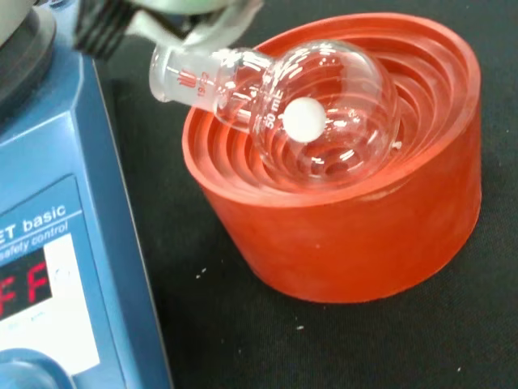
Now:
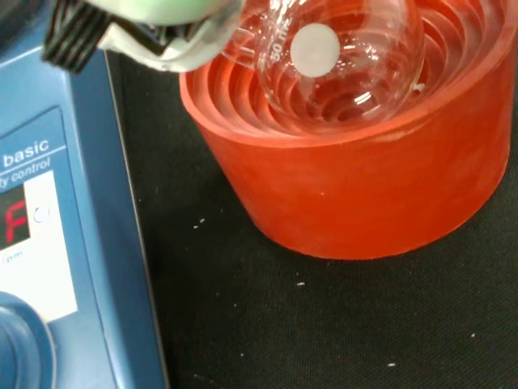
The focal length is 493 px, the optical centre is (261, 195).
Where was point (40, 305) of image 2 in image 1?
[64, 358]
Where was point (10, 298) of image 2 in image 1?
[36, 354]
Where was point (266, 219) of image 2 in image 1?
[266, 268]
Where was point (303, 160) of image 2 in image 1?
[299, 218]
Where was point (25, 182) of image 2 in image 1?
[45, 245]
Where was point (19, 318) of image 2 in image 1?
[44, 372]
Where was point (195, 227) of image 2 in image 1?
[197, 276]
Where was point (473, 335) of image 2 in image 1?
[458, 369]
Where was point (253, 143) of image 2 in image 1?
[254, 204]
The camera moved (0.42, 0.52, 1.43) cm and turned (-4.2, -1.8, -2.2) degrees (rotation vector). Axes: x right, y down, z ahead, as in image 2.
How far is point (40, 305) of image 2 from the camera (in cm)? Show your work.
Match in image 1: (64, 358)
Lens distortion: small
With the camera's turn undone = (64, 358) rotated by (4.2, 1.8, 2.2) degrees = (80, 310)
Shift in x = 80 − 40 = 40 px
Pixels from centre = 80 − 261 = -181 px
Depth = (focal length × move right − pixels from centre × move ahead) ÷ shift = (493 × 0.42 − (-181) × 1.43) ÷ 40 = (207.06 − (-258.83)) ÷ 40 = 465.89 ÷ 40 = 11.6 cm
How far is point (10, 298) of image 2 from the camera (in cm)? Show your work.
Match in image 1: (36, 354)
Lens distortion: small
With the camera's turn undone = (36, 354) rotated by (4.2, 1.8, 2.2) degrees = (54, 305)
Shift in x = 54 − 10 = 44 px
Pixels from centre = 54 − 261 = -207 px
Depth = (focal length × move right − pixels from centre × move ahead) ÷ shift = (493 × 0.42 − (-207) × 1.43) ÷ 44 = (207.06 − (-296.01)) ÷ 44 = 503.07 ÷ 44 = 11.4 cm
